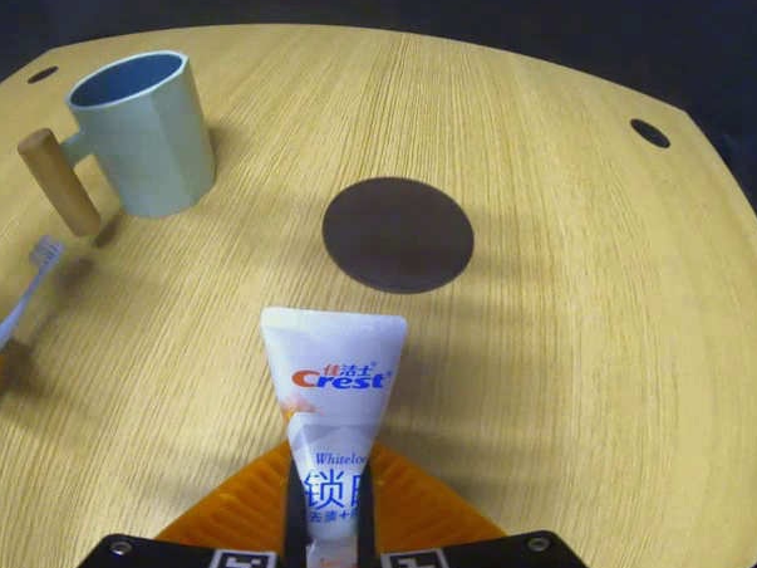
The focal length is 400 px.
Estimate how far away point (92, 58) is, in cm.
41.3
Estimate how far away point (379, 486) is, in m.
0.107
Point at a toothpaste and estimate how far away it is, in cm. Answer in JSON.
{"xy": [333, 404], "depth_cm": 11.7}
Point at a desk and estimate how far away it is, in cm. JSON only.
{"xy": [584, 341], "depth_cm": 17.8}
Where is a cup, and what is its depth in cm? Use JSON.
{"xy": [142, 133], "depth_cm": 18.0}
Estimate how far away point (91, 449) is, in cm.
15.1
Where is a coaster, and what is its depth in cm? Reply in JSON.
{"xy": [397, 235], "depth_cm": 21.6}
